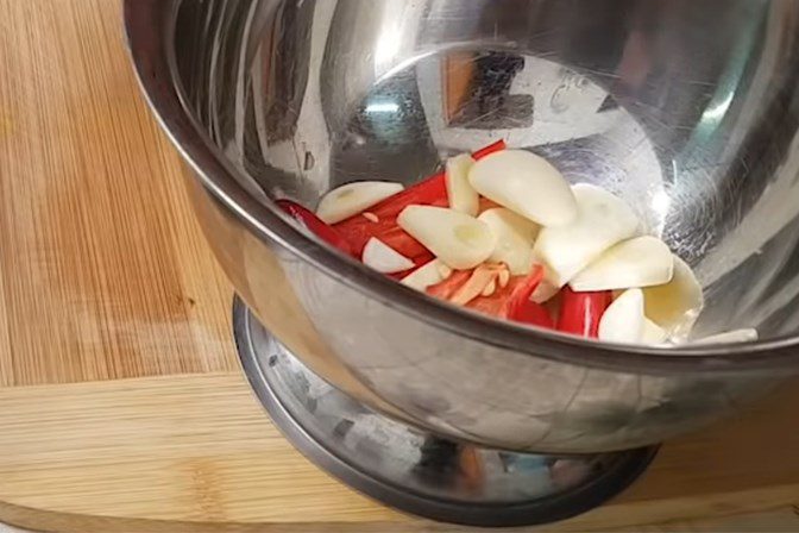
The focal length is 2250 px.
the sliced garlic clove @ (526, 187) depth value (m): 0.559
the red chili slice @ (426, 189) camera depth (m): 0.572
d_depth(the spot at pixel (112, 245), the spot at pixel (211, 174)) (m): 0.096
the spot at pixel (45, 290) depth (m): 0.547
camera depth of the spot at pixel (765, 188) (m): 0.578
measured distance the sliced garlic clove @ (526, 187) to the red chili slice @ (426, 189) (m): 0.028
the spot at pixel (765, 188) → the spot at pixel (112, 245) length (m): 0.166
